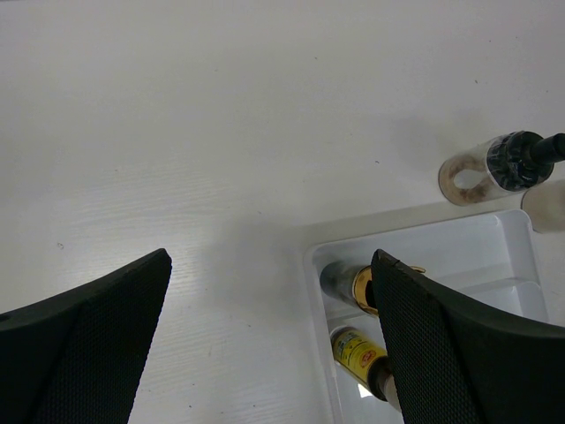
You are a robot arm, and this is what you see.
Is the white bottle at column 544, row 200 right of the gripper or left of it?
Answer: right
Looking at this frame, should the TCP go left to align with the white three-compartment tray at column 481, row 255? Write 1 for yes and 0 for no.
Answer: 0
The white three-compartment tray at column 481, row 255 — how far ahead of the fingertips along the approach axis? No need to be exact.
Answer: 155 millimeters
Would the white bottle at column 544, row 200 remain out ahead of the end effector after it moves 90 millimeters forward? Write 1 for yes and 0 for no.
Answer: 1
